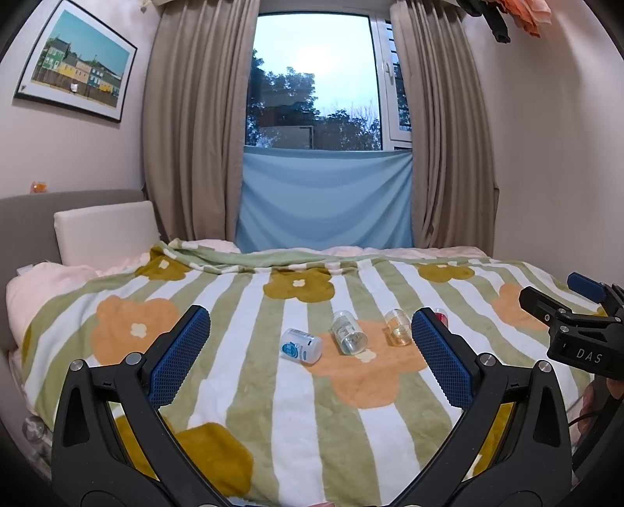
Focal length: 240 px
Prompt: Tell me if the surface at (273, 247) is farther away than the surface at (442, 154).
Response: yes

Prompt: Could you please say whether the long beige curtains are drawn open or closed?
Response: The beige curtains are drawn open to either side of the window.

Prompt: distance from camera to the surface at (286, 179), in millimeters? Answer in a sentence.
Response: As far as I can tell, the surface at (286, 179) is 1309 mm from the camera.

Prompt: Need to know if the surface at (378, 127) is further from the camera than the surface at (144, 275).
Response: yes

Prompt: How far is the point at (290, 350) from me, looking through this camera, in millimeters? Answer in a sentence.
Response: From the viewpoint of this photo, the point at (290, 350) is 457 mm away.

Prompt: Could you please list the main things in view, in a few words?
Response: Bed, patterned bedding, pillow, small containers, curtains, window, framed picture, grippers

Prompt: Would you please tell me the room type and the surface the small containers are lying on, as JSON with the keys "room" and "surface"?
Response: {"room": "bedroom", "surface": "bed with a striped floral cover"}

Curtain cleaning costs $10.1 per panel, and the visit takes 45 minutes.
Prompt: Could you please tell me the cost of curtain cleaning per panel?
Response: $10.1 per panel

